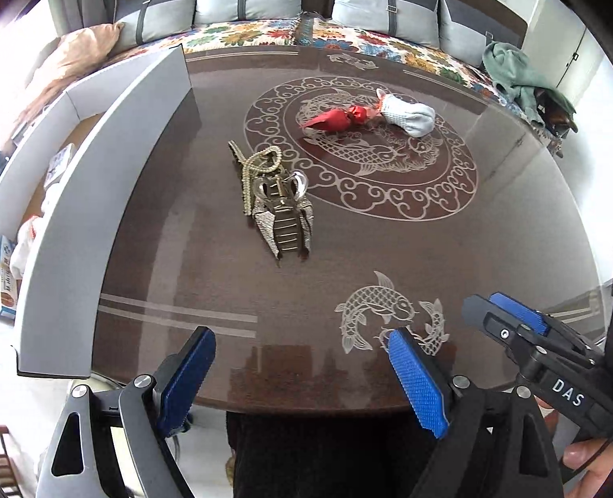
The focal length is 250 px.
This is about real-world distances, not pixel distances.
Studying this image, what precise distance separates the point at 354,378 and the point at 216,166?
0.27m

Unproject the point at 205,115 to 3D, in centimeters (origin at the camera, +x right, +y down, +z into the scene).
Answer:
(-15.1, -20.6, 31.8)

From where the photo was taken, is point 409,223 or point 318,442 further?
point 409,223

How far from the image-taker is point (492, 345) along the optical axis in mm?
205

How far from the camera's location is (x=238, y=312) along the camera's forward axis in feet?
0.67

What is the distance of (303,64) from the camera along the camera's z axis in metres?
0.41

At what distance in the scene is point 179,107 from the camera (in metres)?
0.33

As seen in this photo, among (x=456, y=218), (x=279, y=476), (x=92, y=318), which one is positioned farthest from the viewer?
(x=456, y=218)

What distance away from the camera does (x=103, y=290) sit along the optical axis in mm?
197

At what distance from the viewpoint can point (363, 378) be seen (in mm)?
188

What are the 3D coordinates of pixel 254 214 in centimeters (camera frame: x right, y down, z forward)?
(-4.8, -3.2, 22.7)

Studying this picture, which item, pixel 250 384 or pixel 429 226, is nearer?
pixel 250 384

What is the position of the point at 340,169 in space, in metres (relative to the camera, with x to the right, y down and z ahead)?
(0.040, -0.094, 0.282)

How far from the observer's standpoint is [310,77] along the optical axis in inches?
15.22

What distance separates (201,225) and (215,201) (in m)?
0.03

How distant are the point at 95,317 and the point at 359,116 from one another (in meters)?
0.40

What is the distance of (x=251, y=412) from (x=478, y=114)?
69.7 cm

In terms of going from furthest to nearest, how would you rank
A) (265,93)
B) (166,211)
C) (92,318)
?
(265,93), (166,211), (92,318)

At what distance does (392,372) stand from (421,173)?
24.7 cm

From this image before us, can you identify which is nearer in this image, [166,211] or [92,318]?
[92,318]

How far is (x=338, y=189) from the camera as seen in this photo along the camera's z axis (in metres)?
0.27

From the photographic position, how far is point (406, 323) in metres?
0.21

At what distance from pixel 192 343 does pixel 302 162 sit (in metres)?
0.24
